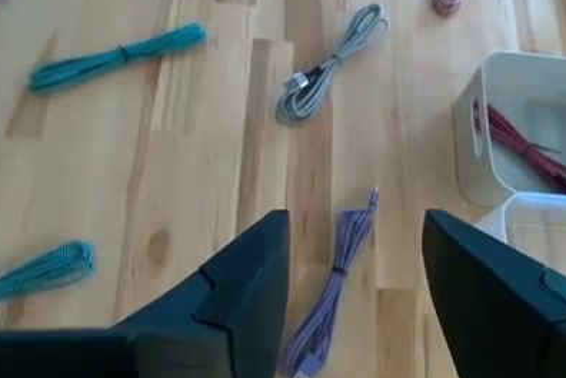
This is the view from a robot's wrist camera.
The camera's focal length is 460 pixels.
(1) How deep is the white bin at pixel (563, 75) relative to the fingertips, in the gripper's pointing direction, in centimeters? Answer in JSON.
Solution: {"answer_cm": 37.2}
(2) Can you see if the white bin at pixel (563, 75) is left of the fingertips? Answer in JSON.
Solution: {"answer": false}
